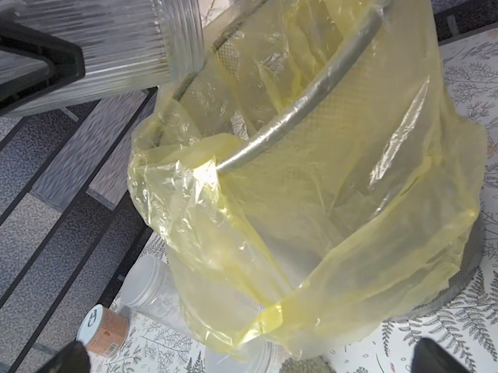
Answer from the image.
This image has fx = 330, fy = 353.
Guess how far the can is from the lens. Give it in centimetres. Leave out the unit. 61.4
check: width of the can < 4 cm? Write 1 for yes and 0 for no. 0
